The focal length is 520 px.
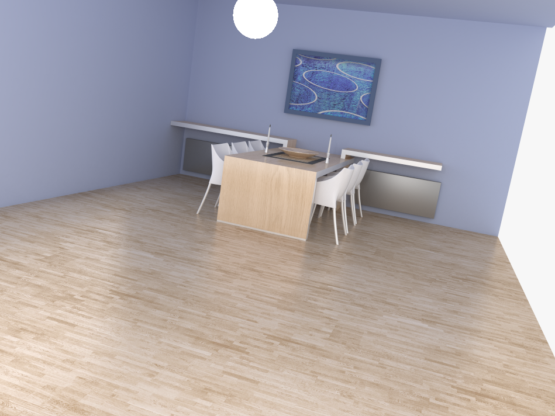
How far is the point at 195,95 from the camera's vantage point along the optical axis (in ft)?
26.1

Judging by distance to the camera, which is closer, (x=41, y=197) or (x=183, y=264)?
(x=183, y=264)

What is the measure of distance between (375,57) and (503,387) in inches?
204

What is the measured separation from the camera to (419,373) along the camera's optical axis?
2901 mm

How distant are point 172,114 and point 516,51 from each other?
4.73m

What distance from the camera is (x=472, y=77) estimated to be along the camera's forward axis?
22.1ft

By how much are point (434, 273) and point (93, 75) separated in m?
4.22

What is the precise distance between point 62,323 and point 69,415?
849 mm

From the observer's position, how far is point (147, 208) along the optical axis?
5705mm

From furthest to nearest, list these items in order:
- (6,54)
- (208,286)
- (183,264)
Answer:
1. (6,54)
2. (183,264)
3. (208,286)

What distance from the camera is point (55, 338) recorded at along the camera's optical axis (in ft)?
8.82

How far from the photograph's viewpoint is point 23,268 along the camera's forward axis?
11.6ft

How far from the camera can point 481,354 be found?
3248 mm

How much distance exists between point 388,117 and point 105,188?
386cm

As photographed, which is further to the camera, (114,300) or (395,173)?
(395,173)

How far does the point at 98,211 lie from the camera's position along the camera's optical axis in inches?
208

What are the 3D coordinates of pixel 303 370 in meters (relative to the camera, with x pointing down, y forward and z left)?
(0.85, 2.75, -0.14)

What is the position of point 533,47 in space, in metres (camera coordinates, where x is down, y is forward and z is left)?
(-2.00, 6.48, -3.20)

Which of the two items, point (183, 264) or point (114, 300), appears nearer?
point (114, 300)

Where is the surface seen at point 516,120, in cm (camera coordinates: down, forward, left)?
(-113, 666, -307)

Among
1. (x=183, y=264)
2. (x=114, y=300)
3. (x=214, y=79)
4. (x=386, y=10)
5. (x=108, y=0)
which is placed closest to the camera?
(x=114, y=300)

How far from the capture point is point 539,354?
11.1 ft

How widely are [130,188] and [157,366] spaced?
4.35 meters
